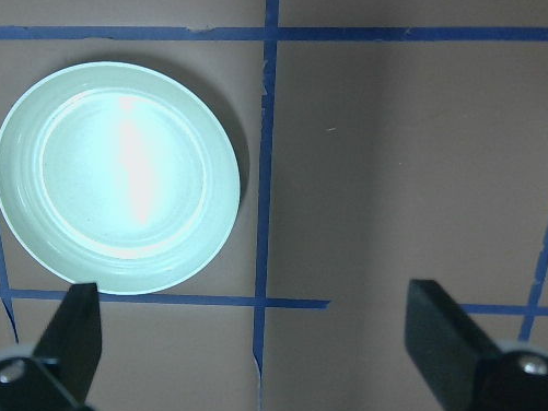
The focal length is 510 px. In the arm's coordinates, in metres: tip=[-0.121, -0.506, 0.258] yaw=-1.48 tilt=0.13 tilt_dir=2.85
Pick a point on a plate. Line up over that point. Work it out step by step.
Plate: at (117, 188)
Going straight down, the gripper lands at: (252, 113)
Offset right in the picture ~ -0.112 m
Offset up in the picture ~ -0.061 m
Picture right, in the arm's axes = (cos(yaw), sin(yaw)) = (cos(-1.48), sin(-1.48)) = (0.091, -0.996)
Picture up, in the arm's axes = (-sin(yaw), cos(yaw)) = (0.996, 0.091)
Move = offset right * picture right + offset up * picture up = -0.112 * (0.091, -0.996) + (-0.061) * (0.996, 0.091) = (-0.071, 0.106) m
Target = tip + move = (-0.121, -0.506) + (-0.071, 0.106) = (-0.192, -0.400) m
Length of the move = sqrt((-0.071)**2 + 0.106**2) = 0.128 m
Lined up before moving (within 0.02 m)? 0.128 >= 0.02, so no
